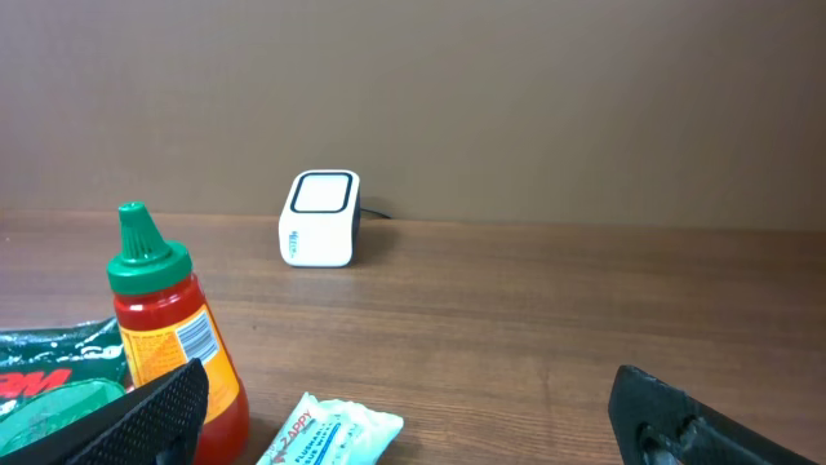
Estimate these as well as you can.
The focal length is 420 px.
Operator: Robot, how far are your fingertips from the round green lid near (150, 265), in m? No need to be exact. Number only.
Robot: 0.19
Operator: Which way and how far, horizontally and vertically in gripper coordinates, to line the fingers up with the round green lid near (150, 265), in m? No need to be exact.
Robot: 0.14 left and 0.04 down
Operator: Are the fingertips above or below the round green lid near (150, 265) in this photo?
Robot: below
